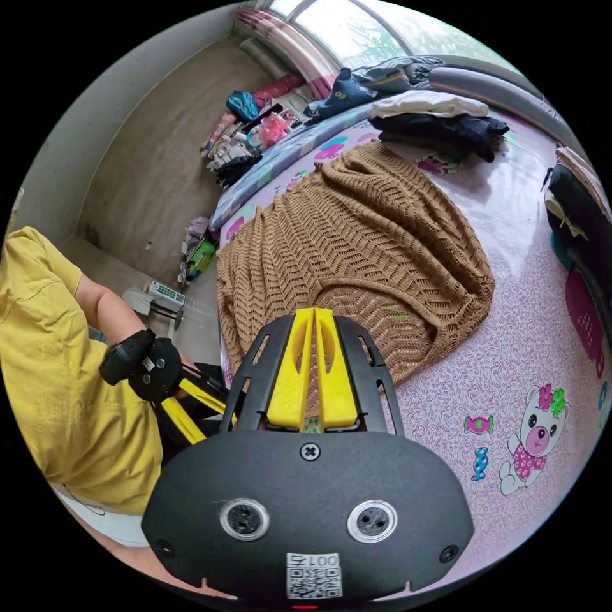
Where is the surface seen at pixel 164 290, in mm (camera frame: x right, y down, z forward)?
(-2803, -414, 2860)

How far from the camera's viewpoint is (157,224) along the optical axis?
98.53 inches

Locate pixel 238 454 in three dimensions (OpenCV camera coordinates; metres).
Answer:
(-0.021, 0.043, 0.042)

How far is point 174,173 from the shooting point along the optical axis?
200.9 centimetres

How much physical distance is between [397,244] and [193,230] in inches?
139.65

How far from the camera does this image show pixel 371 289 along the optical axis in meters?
0.277

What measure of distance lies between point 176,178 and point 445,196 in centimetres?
375.5

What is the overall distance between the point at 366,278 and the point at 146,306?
3656mm

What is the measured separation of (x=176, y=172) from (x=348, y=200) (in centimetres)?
354.1

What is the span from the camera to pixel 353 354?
0.082 meters

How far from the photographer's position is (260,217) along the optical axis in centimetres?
61.4

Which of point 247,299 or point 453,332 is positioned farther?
point 247,299

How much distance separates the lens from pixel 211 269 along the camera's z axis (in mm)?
2782

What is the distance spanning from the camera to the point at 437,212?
0.239 metres

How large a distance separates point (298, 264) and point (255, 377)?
347 mm

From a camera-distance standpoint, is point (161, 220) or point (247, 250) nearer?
point (247, 250)

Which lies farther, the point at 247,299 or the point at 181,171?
the point at 181,171

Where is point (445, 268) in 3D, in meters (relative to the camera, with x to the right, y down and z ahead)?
(0.206, -0.064, 0.217)

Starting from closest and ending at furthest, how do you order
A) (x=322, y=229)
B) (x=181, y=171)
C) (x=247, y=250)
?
(x=322, y=229), (x=247, y=250), (x=181, y=171)

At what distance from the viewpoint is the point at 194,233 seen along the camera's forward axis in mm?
2727

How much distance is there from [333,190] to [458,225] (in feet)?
1.119

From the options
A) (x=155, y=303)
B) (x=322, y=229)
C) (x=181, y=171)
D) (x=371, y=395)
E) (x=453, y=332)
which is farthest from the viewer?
(x=155, y=303)

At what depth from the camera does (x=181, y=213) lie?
2.574 m
